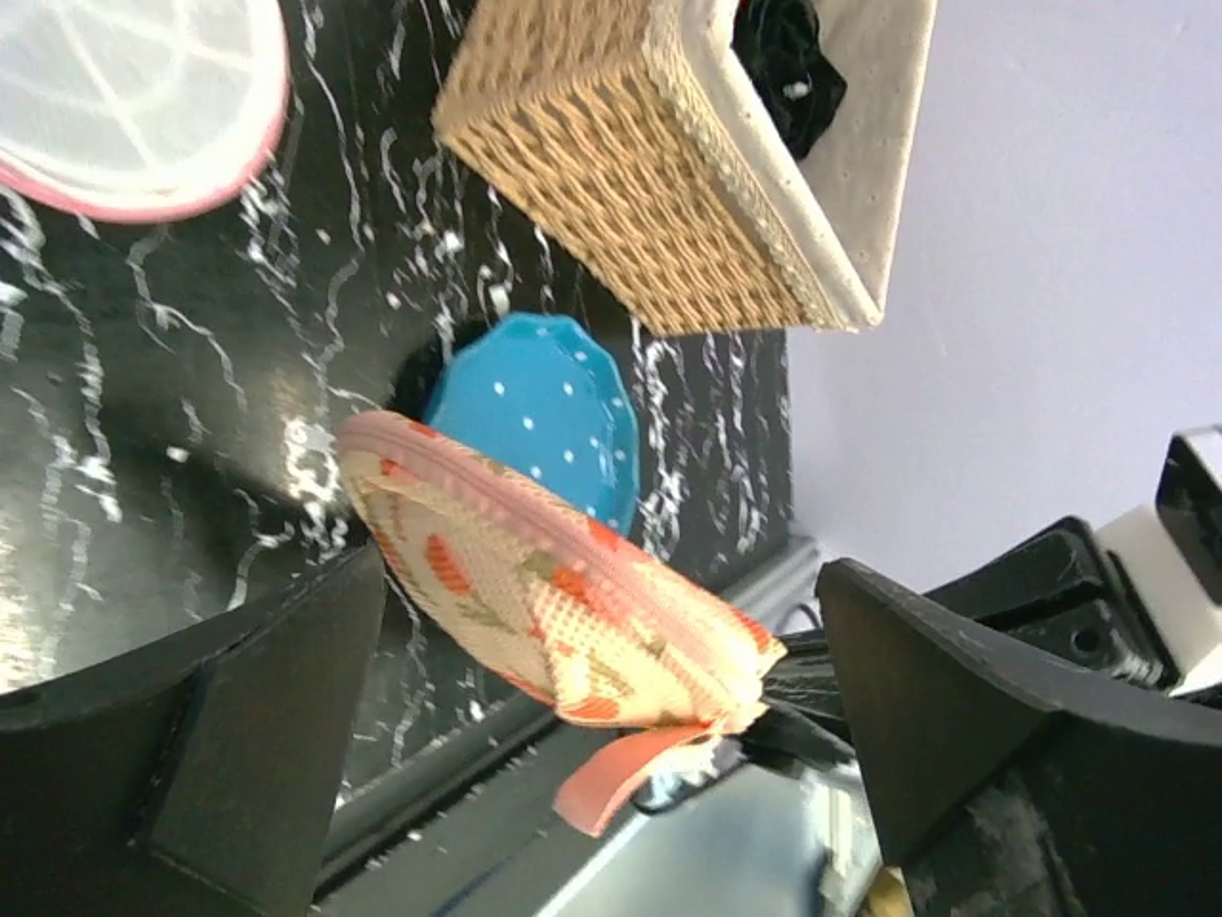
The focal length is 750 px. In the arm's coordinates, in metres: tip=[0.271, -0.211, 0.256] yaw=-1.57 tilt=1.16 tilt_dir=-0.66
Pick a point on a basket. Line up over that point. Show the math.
Basket: pixel (613, 115)
Where the gripper would land: (105, 489)
Gap right in the picture ≈ 0.185 m
Gap up in the picture ≈ 0.181 m
Picture right, in the arm's axes = (cos(yaw), sin(yaw)) = (cos(-1.57), sin(-1.57)) = (0.001, -1.000)
Picture up, in the arm's axes = (-sin(yaw), cos(yaw)) = (1.000, 0.001)
Move = gap right · picture right + gap up · picture up = 0.185 · (0.001, -1.000) + 0.181 · (1.000, 0.001) = (0.181, -0.185) m
Goal = tip + move = (0.271, -0.211) + (0.181, -0.185) = (0.452, -0.396) m
Length of the move = √(0.181² + (-0.185)²) = 0.259 m
Lined up before moving (within 0.02 m)? 0.259 ≥ 0.02, so no
